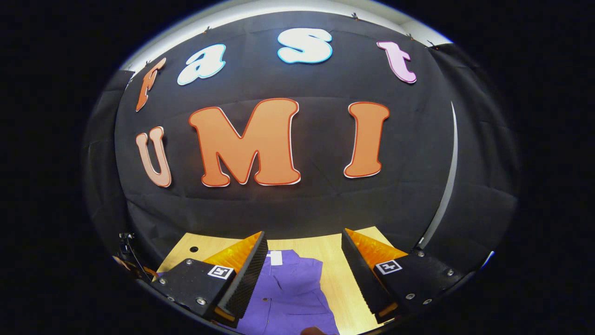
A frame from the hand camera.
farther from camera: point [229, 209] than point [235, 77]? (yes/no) yes
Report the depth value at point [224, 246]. 24.0 inches
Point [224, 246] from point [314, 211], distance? 20.1 inches
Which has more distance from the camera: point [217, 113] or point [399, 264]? point [217, 113]
